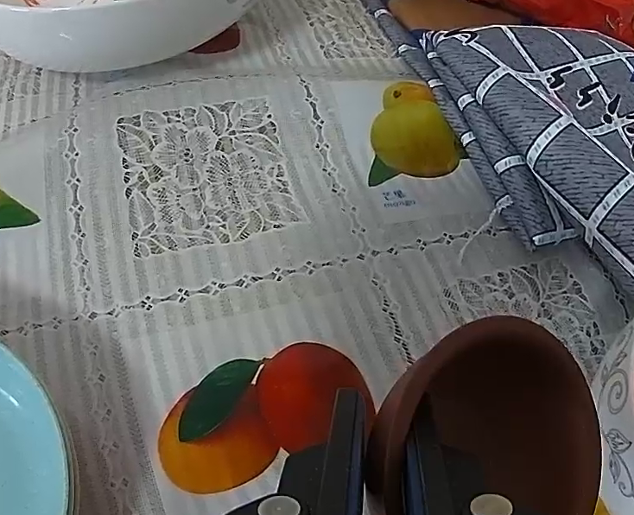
### How far does the tablecloth at <181, 189> sit from the spot at <289, 422>? In inches, please. Leave out the unit.
4.5

### How far does the spot at <441, 472> sit from the spot at <51, 28>? In inches, please. Leave out the unit.
9.3

### How far does the spot at <211, 117> sit from the spot at <109, 492>? In inches, please. Leave out the unit.
7.1

### How far does the spot at <339, 107> sit from the spot at <195, 481>? In inches, please. Leave out the unit.
7.8

### Which one is closer up, the tablecloth at <181, 189> or the spot at <289, 422>?
spot at <289, 422>

### Give me the range from the camera to the spot at <51, 28>. In inches, please. Leave out the unit.
8.1

